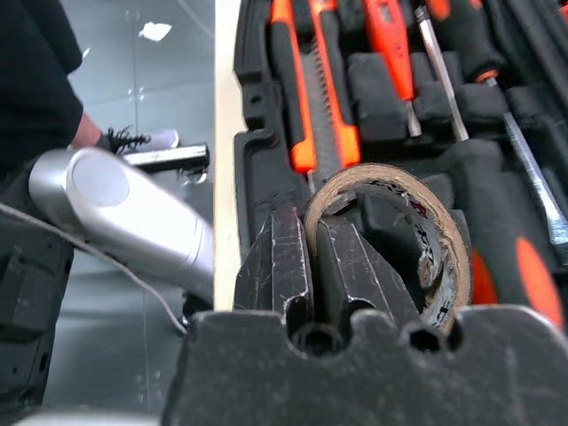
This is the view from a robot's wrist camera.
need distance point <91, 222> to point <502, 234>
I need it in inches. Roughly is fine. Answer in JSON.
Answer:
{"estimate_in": 12}
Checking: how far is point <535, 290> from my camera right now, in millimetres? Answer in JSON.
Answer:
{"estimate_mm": 115}
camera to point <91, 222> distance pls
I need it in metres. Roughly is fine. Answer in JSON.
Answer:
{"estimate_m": 0.32}
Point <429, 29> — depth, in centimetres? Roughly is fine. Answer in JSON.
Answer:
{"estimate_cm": 18}
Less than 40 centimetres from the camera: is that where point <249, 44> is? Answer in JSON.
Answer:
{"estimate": true}
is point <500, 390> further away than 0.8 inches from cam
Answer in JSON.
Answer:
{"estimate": true}
